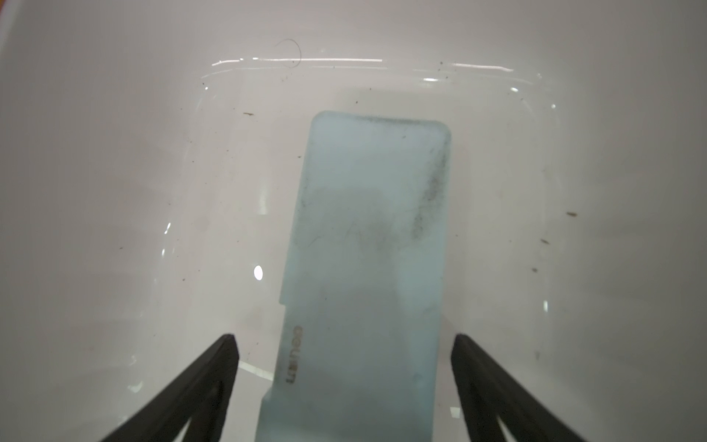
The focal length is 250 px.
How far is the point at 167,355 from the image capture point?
0.426 feet

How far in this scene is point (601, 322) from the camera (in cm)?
10.2

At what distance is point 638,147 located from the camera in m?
0.093

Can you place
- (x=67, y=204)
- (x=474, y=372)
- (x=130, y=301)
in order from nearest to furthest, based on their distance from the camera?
(x=474, y=372) → (x=67, y=204) → (x=130, y=301)

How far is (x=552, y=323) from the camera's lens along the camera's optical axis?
111 millimetres

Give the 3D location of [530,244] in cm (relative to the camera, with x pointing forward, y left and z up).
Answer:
(11.6, -8.7, -1.4)

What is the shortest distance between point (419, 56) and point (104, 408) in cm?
23.2

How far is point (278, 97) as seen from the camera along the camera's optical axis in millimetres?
142

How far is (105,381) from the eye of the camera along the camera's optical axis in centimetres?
12.3

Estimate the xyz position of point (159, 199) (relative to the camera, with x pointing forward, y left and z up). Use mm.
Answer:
(136, 103, 7)

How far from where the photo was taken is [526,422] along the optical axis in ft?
0.199

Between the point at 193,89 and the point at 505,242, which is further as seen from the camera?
the point at 193,89

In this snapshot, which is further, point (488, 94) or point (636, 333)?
point (488, 94)

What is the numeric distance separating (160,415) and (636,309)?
158 mm

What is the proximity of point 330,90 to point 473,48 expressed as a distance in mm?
76

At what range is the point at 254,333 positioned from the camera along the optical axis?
126 millimetres

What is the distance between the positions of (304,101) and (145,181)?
0.094m

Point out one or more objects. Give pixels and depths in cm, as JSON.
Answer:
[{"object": "light blue pencil case", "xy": [368, 248], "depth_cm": 9.4}]
